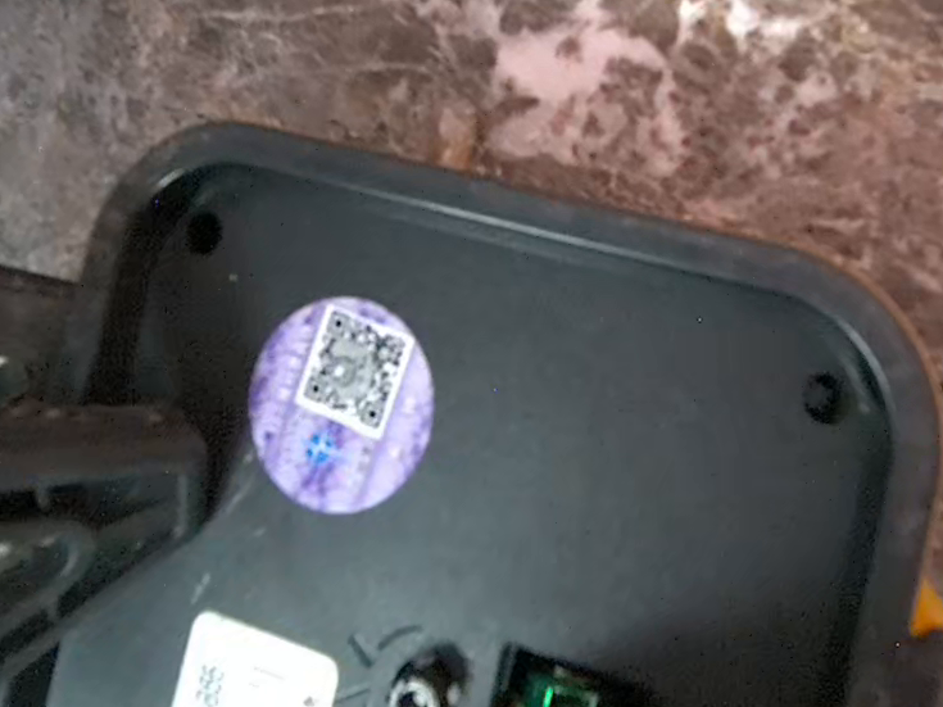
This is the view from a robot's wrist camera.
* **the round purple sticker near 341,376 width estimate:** 2.2 cm
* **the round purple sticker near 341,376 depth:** 10.0 cm
